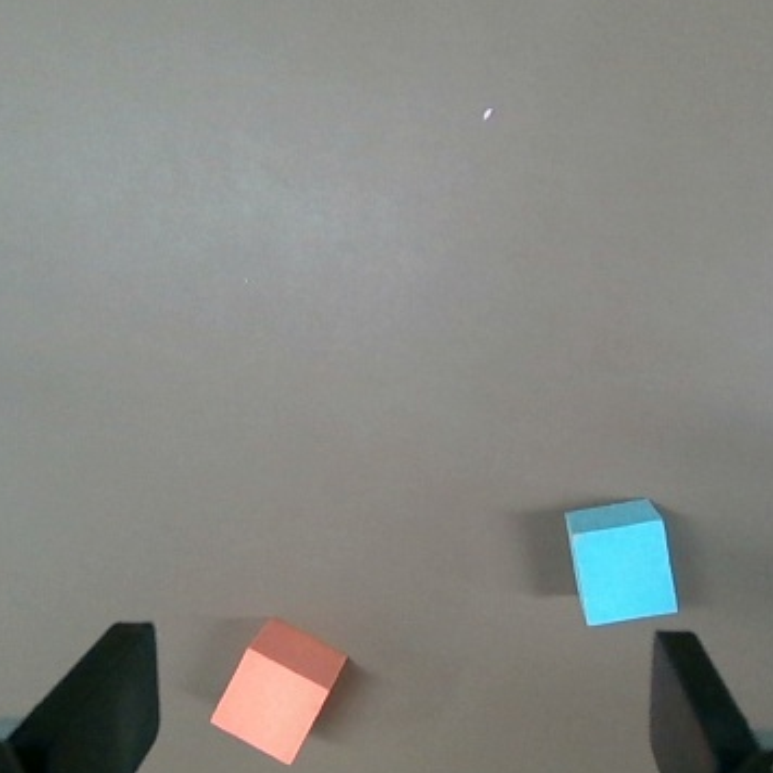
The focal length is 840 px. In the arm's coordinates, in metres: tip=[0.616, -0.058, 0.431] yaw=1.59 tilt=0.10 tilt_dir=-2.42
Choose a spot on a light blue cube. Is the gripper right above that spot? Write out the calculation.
Light blue cube: pixel (617, 541)
Going straight down, the gripper lands at: (484, 435)
Offset right in the image ≈ 0.086 m
Offset up in the image ≈ -0.064 m
Image right, in the arm's axes = (cos(yaw), sin(yaw)) = (cos(1.59), sin(1.59)) = (-0.019, 1.000)
Image up, in the arm's axes = (-sin(yaw), cos(yaw)) = (-1.000, -0.019)
Move = offset right × image right + offset up × image up = 0.086 × (-0.019, 1.000) + (-0.064) × (-1.000, -0.019) = (0.062, 0.087) m
New position = tip + move = (0.616, -0.058) + (0.062, 0.087) = (0.678, 0.029) m
Distance to move = √(0.062² + 0.087²) = 0.107 m
Lined up (within 0.02 m)? 0.107 ≥ 0.02, so no
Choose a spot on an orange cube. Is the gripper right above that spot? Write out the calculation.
Orange cube: pixel (285, 678)
Going straight down, the gripper lands at: (484, 435)
Offset right in the image ≈ -0.134 m
Offset up in the image ≈ -0.154 m
Image right, in the arm's axes = (cos(yaw), sin(yaw)) = (cos(1.59), sin(1.59)) = (-0.019, 1.000)
Image up, in the arm's axes = (-sin(yaw), cos(yaw)) = (-1.000, -0.019)
Move = offset right × image right + offset up × image up = -0.134 × (-0.019, 1.000) + (-0.154) × (-1.000, -0.019) = (0.157, -0.131) m
New position = tip + move = (0.616, -0.058) + (0.157, -0.131) = (0.773, -0.189) m
Distance to move = √(0.157² + (-0.131)²) = 0.204 m
Lined up (within 0.02 m)? 0.204 ≥ 0.02, so no
